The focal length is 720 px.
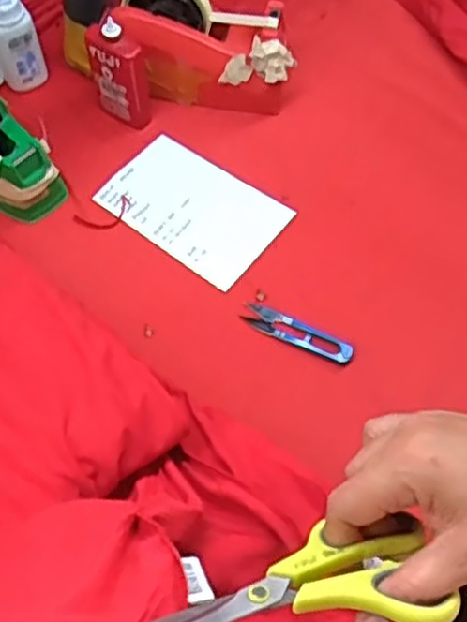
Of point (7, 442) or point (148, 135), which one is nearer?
point (7, 442)

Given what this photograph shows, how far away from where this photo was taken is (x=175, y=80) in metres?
0.736

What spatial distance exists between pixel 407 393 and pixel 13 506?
31.9cm

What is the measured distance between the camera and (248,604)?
0.347 m

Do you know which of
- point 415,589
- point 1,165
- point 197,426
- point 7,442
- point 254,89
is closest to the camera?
point 415,589

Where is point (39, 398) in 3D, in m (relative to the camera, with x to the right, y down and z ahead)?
(-0.137, 0.062, 0.517)

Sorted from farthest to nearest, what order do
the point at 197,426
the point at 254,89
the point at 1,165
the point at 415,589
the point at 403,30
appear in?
the point at 403,30 → the point at 254,89 → the point at 1,165 → the point at 197,426 → the point at 415,589

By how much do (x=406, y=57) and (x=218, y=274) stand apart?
34.5 cm

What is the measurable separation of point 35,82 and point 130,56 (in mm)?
146

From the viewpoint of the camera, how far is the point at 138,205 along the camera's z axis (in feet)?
2.287

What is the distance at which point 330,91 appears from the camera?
2.499 ft

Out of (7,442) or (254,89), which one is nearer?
(7,442)

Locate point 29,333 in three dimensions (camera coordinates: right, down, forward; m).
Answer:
(-0.153, 0.016, 0.547)

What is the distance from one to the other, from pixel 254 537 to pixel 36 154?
0.382 metres

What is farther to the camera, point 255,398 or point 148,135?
point 148,135

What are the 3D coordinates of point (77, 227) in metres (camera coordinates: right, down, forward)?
(-0.147, -0.080, 0.687)

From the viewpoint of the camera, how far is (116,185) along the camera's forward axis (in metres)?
0.710

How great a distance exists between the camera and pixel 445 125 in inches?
29.15

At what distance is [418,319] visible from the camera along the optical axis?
649mm

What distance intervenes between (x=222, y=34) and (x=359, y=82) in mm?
155

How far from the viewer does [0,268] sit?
1.940ft

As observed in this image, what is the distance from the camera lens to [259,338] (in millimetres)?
632

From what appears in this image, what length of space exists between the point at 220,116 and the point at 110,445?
0.391m
